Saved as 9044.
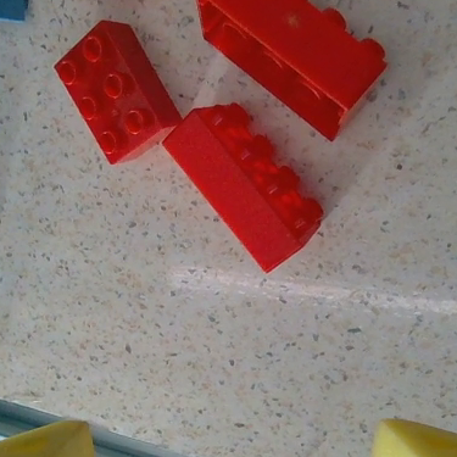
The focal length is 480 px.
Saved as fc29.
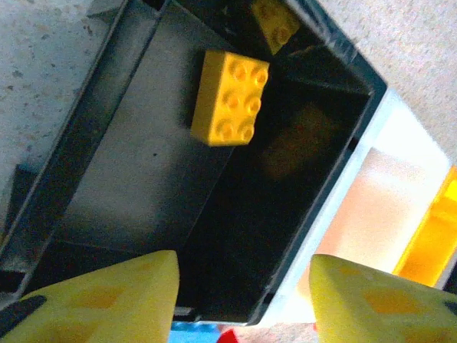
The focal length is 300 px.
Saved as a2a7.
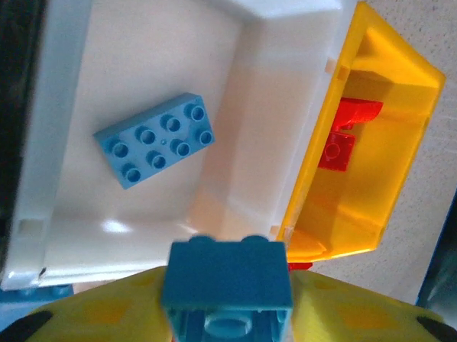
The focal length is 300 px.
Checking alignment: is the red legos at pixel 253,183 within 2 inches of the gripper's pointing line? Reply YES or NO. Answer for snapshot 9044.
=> YES
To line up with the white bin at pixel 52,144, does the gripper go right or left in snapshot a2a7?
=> Left
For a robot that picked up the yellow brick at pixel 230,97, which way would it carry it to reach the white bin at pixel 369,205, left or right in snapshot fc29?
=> Right
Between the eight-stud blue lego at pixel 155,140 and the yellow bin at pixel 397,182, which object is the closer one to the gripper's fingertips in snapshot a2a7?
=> The eight-stud blue lego
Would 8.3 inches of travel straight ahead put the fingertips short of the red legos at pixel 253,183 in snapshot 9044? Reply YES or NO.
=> NO
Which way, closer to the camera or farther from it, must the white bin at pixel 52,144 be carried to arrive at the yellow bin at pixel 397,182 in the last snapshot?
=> Farther
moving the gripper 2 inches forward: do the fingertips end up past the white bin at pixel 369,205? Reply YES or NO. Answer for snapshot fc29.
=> NO
